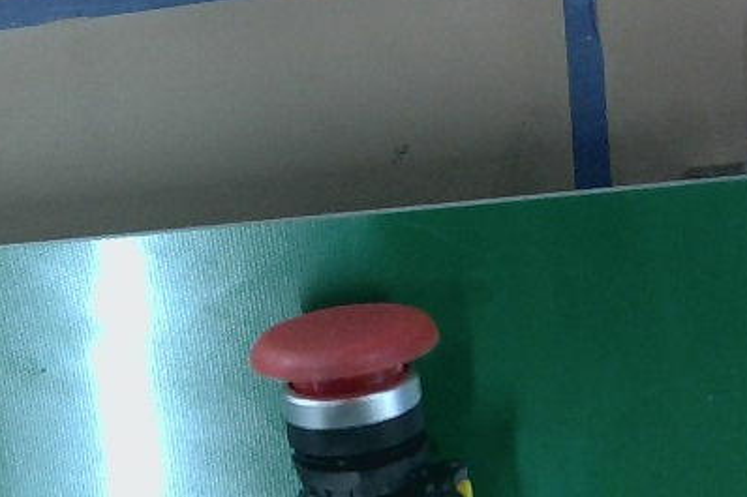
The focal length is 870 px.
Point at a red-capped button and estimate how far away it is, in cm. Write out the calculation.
Pixel: (344, 351)
Opposite edges: (251, 359), (436, 342)
Size in the image = sqrt((436 - 251)^2 + (359 - 342)^2) = 186 px
True size: about 4.0 cm
Distance = focal length * true size / size in the image = 870 * 4.0 / 186 = 18.7 cm
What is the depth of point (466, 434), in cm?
19.8
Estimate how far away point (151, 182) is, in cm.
27.4
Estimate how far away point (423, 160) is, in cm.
26.2
